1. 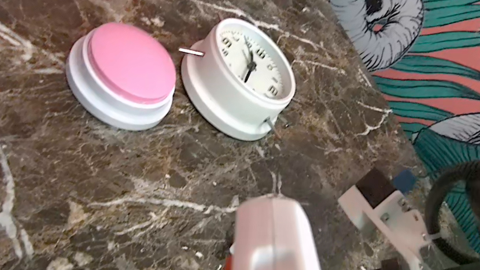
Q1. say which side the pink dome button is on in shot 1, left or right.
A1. Left

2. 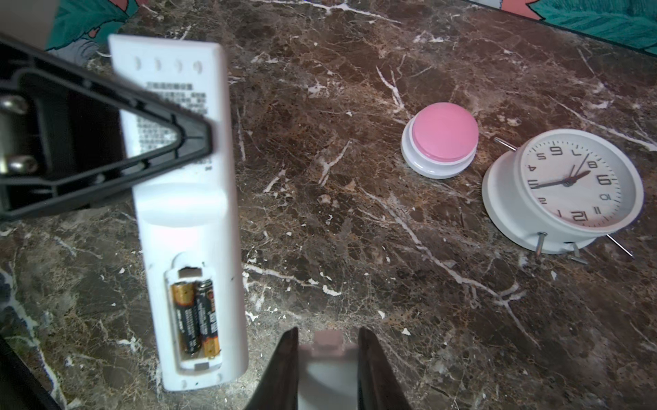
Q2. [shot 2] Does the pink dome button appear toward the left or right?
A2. Right

